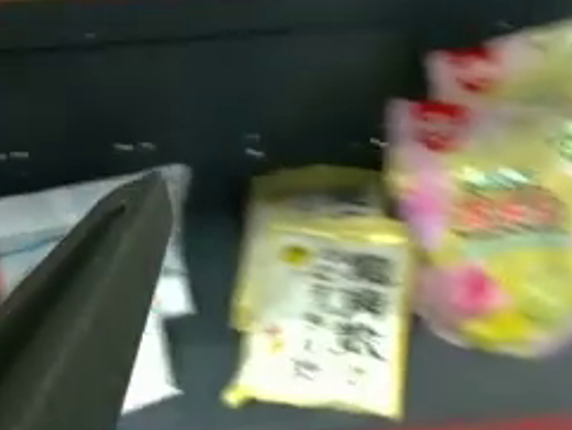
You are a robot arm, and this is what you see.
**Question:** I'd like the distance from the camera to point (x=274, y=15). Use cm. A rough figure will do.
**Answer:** 68

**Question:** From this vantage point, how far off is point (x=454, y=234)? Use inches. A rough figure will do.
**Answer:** 22

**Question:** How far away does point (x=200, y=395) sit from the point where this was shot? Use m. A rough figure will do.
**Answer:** 0.63

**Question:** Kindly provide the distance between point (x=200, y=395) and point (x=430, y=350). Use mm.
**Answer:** 186

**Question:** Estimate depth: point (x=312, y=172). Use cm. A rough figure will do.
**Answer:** 78

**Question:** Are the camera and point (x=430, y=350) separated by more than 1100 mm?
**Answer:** no

